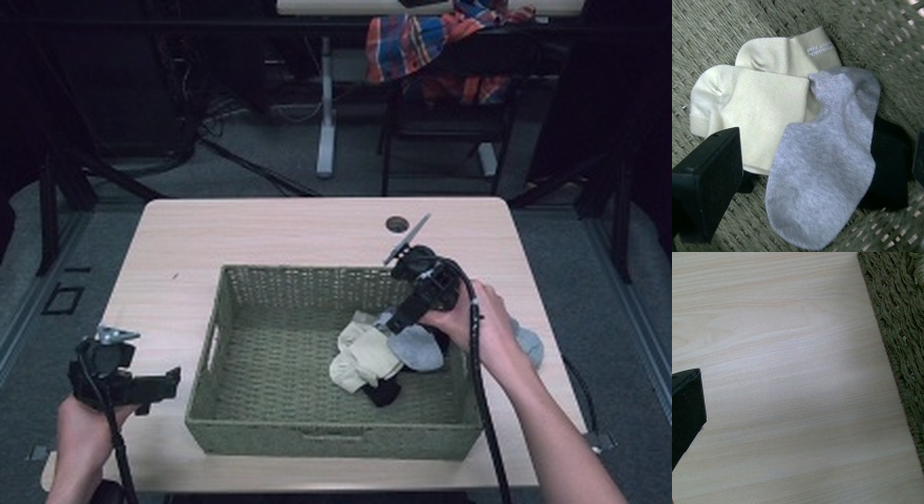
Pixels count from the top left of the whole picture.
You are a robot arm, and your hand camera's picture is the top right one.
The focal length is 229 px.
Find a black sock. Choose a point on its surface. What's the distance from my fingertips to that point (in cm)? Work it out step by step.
Where the fingertips would meet: at (826, 139), depth ~ 11.2 cm
Black sock: at (887, 168), depth ~ 16.7 cm
Ahead = object depth - fingertip depth = 16.7 - 11.2 = 5.5 cm
Right of the fingertips ~ 4.9 cm
Down from the fingertips ~ 2.5 cm
Total distance = sqrt(ahead**2 + right**2 + down**2) = sqrt(5.5**2 + 4.9**2 + 2.5**2) = 7.8 cm
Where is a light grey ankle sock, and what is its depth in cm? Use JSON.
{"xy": [824, 173], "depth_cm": 16.9}
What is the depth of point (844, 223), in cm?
16.8
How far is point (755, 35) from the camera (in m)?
0.22
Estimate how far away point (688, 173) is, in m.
0.06
